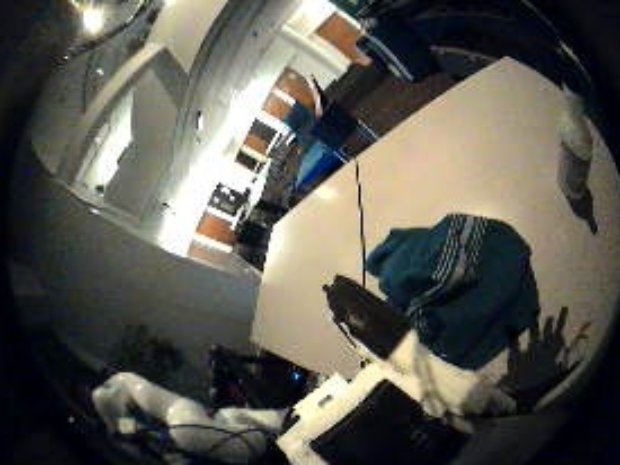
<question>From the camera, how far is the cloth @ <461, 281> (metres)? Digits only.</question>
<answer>0.183</answer>
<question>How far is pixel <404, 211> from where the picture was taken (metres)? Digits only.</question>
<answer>0.426</answer>
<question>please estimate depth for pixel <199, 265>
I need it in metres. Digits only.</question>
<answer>1.776</answer>
